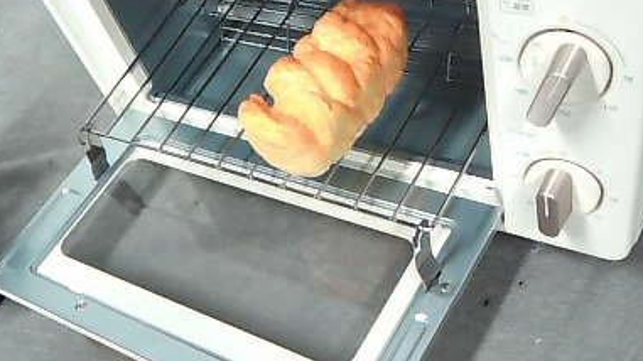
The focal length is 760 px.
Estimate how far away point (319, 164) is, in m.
0.404
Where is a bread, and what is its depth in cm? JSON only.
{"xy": [329, 90], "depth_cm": 39.8}
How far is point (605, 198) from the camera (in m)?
0.357
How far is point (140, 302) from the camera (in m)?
0.452
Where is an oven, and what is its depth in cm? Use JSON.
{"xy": [287, 294], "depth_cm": 47.5}
